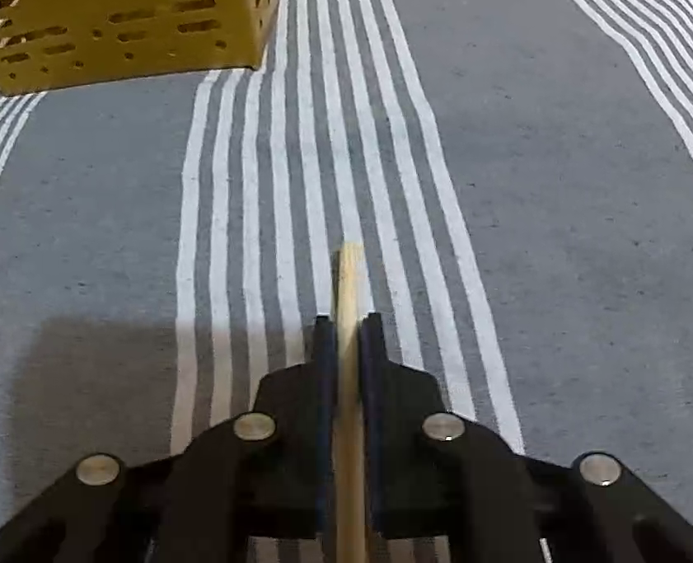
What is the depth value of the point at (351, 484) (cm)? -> It's about 11.4 centimeters away.
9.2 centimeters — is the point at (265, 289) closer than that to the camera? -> No.
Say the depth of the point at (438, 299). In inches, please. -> It's 5.5 inches away.
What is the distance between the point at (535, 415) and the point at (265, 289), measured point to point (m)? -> ~0.082 meters
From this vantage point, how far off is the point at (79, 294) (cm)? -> The point at (79, 294) sits about 14.8 centimeters away.
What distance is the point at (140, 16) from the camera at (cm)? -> Depth: 18.0 centimeters.
